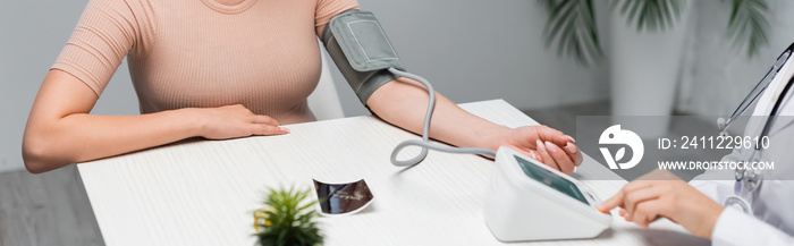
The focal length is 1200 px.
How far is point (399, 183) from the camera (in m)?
1.593
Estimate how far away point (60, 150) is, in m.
1.664
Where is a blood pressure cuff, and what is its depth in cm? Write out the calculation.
Location: (361, 51)
Edge pixels: (341, 13), (378, 87)
Span in the image = sqrt((378 - 341)^2 + (87 - 13)^2) = 83 px
Actual span: about 13.2 cm
Depth = focal length * actual span / span in the image = 1200 * 13.2 / 83 = 190.8 cm
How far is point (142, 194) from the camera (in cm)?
154.3
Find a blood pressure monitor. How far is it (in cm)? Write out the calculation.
Location: (539, 202)
Edge pixels: (489, 186), (608, 226)
Span in the image = sqrt((608 - 489)^2 + (226 - 186)^2) = 126 px
Actual span: about 14.7 cm
Depth = focal length * actual span / span in the image = 1200 * 14.7 / 126 = 140.0 cm
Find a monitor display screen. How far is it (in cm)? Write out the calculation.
Location: (551, 179)
Edge pixels: (515, 157), (589, 203)
Span in the image = sqrt((589 - 515)^2 + (203 - 157)^2) = 87 px
Actual span: about 10.4 cm
Depth = focal length * actual span / span in the image = 1200 * 10.4 / 87 = 143.4 cm
